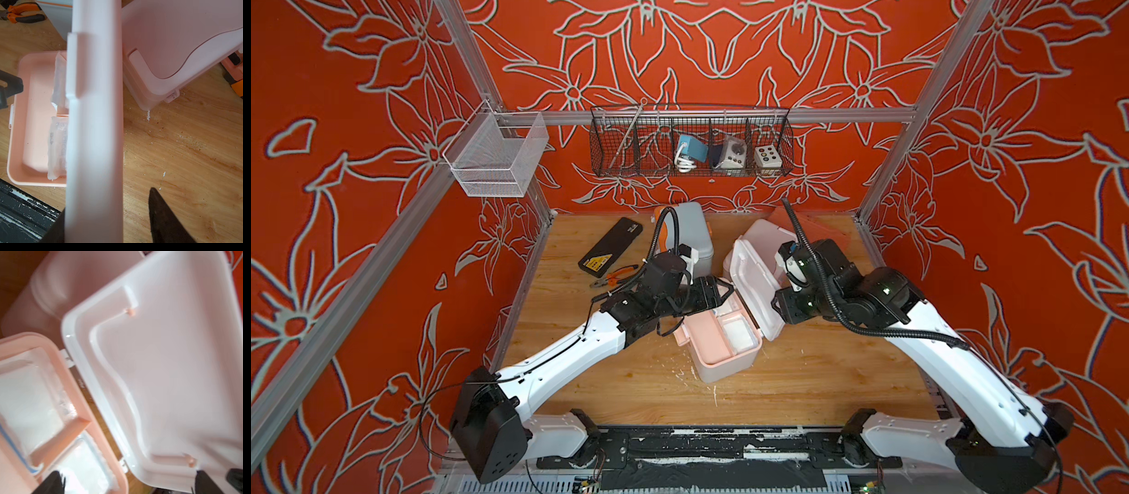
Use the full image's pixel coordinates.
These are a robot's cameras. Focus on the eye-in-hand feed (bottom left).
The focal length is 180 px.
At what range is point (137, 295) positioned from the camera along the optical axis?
0.484 ft

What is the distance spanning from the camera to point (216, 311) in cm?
12.2

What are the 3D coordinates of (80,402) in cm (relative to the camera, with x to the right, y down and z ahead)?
(-4.6, 3.3, 20.5)

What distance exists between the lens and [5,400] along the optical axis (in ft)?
0.540

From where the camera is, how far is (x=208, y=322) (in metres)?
0.131

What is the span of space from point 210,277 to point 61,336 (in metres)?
0.160

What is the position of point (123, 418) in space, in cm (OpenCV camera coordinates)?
(0.4, 5.5, 22.2)

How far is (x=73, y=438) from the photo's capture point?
7.57 inches

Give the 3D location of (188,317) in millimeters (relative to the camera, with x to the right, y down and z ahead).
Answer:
(53, -40, 138)

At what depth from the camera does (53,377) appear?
200mm

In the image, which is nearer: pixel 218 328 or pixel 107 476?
pixel 218 328

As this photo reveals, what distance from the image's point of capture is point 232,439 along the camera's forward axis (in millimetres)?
161

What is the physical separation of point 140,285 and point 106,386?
11.3 centimetres

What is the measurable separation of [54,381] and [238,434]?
19.1cm

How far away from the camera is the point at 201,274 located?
0.384 ft

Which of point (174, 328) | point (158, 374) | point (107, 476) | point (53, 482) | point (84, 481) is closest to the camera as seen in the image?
point (53, 482)

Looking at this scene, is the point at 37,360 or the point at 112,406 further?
the point at 112,406

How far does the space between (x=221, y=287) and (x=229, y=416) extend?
0.337 feet

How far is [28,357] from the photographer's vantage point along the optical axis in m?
0.187

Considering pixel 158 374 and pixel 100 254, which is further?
pixel 100 254

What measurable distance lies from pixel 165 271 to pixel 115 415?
0.523 feet

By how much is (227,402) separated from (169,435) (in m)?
0.078

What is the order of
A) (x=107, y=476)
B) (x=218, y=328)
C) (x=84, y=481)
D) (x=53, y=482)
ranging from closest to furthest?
(x=53, y=482)
(x=218, y=328)
(x=84, y=481)
(x=107, y=476)
